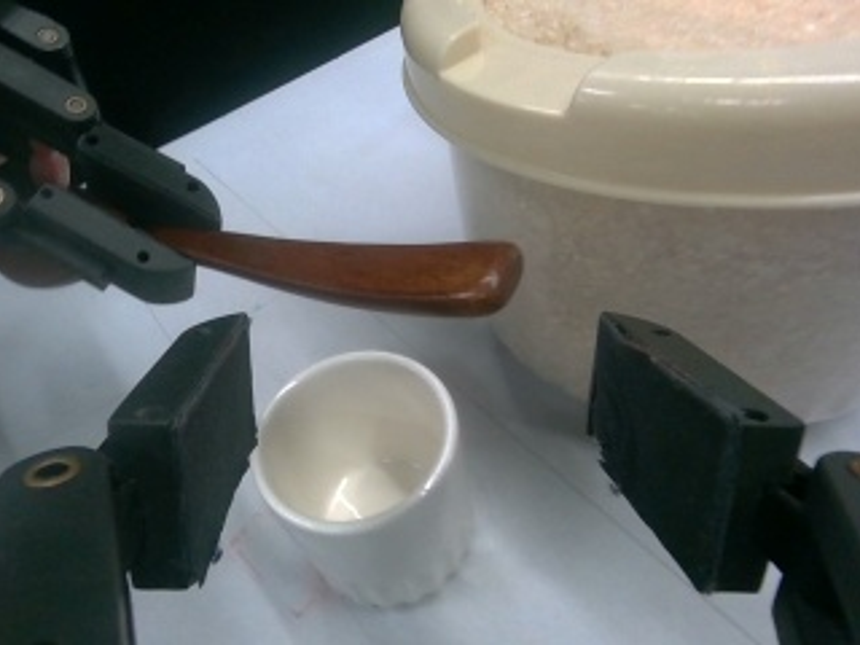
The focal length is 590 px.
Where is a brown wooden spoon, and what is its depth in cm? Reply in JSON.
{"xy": [455, 278], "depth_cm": 10.5}
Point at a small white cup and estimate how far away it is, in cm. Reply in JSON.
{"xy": [356, 463], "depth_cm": 22.9}
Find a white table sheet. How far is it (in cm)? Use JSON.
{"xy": [321, 162], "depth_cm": 42.2}
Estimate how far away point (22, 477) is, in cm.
6.5
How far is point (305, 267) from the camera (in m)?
0.12
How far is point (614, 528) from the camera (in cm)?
20.6
